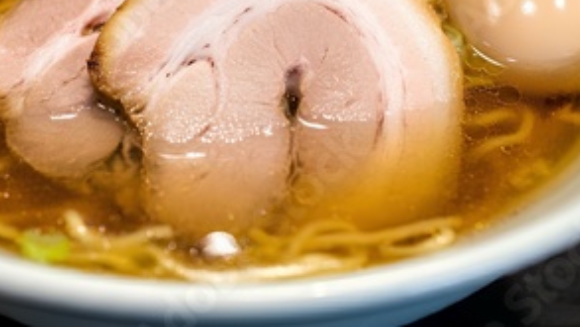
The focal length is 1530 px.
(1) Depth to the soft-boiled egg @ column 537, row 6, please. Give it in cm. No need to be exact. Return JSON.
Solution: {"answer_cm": 36}
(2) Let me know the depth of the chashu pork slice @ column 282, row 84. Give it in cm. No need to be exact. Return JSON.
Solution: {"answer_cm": 33}
